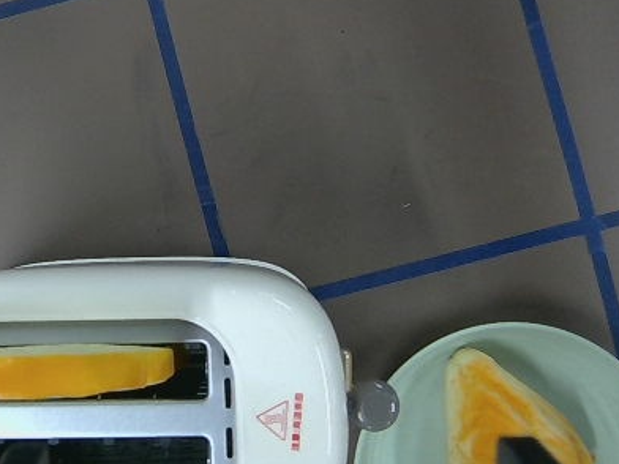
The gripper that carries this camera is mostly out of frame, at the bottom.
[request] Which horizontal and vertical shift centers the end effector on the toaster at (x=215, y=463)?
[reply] 11 mm to the left and 82 mm down.
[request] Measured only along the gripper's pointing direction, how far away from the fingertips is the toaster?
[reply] 159 mm.
